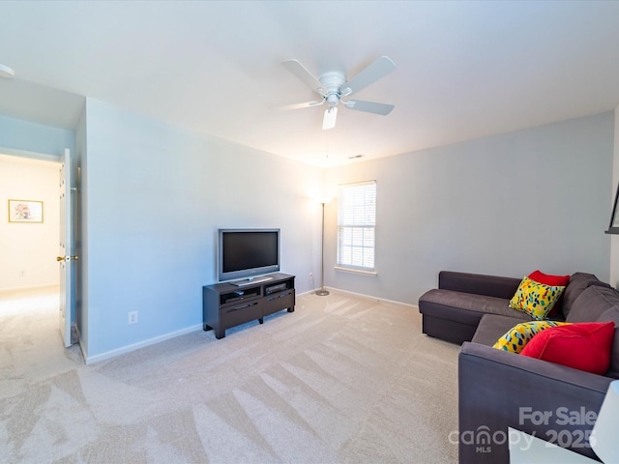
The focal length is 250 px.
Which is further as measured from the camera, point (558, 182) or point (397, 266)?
point (397, 266)

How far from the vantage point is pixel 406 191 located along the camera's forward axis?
4.09 metres

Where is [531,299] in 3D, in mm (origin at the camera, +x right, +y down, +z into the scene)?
(2241, 679, 2529)

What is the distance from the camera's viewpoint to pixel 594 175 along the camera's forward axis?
2.73 meters

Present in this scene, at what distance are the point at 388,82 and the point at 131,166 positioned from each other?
2.68 metres

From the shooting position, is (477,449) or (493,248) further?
(493,248)

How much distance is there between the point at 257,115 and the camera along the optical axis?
2.71 metres

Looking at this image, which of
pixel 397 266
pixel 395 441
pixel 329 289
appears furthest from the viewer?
pixel 329 289

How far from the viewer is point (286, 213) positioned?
4.43 meters

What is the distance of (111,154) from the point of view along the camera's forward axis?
255 cm

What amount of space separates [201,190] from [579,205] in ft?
14.6

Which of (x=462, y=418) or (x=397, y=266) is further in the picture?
(x=397, y=266)

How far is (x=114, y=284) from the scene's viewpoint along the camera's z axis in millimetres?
2574

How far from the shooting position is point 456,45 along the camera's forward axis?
1.65 metres

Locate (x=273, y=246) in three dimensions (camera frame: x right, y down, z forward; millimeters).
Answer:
(-567, 234, 3918)

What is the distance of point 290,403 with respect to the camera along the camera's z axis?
1889 millimetres

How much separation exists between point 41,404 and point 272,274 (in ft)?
8.56

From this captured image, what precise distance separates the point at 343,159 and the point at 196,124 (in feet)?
8.02

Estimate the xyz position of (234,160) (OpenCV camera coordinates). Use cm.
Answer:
(-108, -102, 360)

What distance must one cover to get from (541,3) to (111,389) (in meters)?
3.86

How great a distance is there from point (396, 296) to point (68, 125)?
5092 mm

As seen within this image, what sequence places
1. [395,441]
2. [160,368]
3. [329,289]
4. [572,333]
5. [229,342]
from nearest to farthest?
[572,333] → [395,441] → [160,368] → [229,342] → [329,289]

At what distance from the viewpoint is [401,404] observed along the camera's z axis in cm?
189
